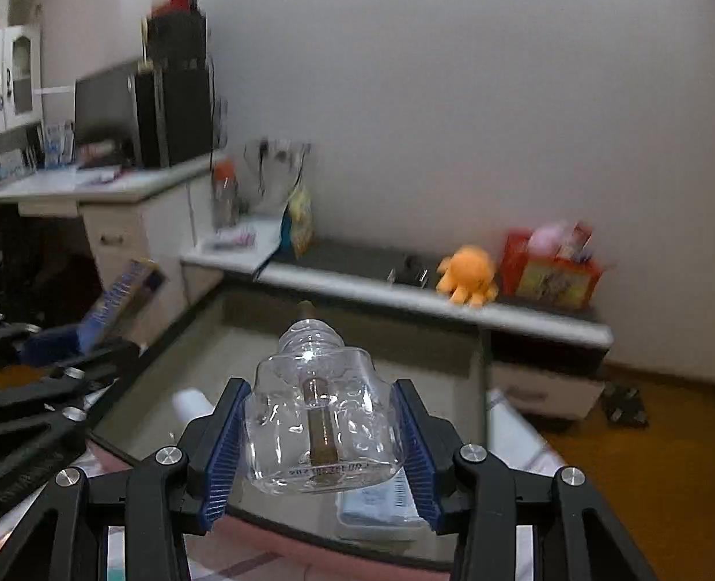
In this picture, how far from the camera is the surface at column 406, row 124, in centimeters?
approximately 110.7 cm
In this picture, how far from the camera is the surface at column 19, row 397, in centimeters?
approximately 7.7 cm
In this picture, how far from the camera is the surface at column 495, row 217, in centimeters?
approximately 119.3 cm
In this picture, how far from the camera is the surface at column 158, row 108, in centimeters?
approximately 89.6 cm
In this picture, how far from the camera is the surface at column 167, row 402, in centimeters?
approximately 26.8 cm
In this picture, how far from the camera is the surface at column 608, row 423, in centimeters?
approximately 109.9 cm
